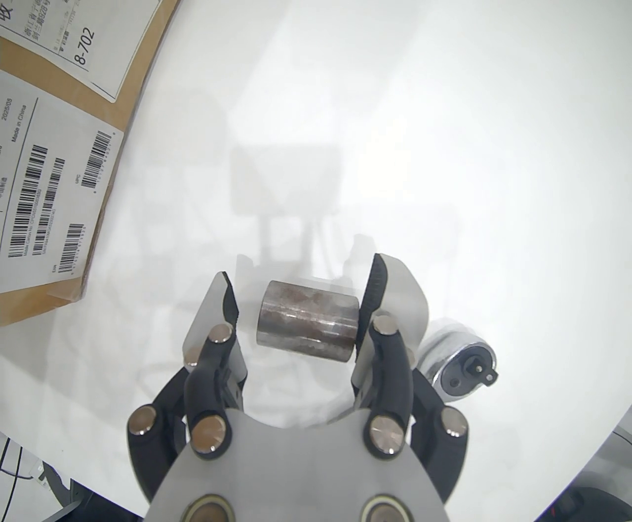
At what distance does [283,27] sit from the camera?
4.96 inches

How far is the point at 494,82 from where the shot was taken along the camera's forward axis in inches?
4.92

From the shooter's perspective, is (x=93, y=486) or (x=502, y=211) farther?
(x=93, y=486)

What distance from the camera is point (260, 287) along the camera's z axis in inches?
6.07

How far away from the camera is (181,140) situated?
14.1 cm

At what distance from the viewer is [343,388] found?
163 mm

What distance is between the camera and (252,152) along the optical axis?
0.459ft

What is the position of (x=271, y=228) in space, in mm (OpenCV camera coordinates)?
(-23, -20, 147)

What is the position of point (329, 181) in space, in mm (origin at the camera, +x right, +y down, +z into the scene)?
(12, -47, 140)

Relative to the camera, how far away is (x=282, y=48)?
0.13m

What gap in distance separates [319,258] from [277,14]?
144mm

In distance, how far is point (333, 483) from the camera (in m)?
0.05

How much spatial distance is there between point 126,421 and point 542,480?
1.112 feet

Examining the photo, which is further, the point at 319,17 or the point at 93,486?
the point at 93,486

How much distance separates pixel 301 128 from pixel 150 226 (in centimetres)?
11.3

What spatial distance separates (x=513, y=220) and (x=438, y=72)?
9.8 centimetres

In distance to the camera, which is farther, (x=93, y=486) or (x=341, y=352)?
(x=93, y=486)

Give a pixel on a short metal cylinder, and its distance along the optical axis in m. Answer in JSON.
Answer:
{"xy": [306, 319], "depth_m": 0.109}
